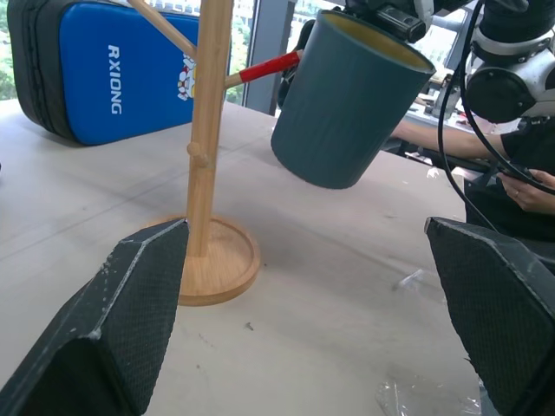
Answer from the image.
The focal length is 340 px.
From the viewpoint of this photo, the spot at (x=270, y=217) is 402 mm away.
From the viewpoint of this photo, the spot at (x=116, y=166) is 434 mm away.
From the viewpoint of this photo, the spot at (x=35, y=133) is 478 mm away.
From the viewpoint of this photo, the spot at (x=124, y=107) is 469 mm away.
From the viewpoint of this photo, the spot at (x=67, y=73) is 390 mm away.
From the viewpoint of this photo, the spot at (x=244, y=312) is 269 mm away.
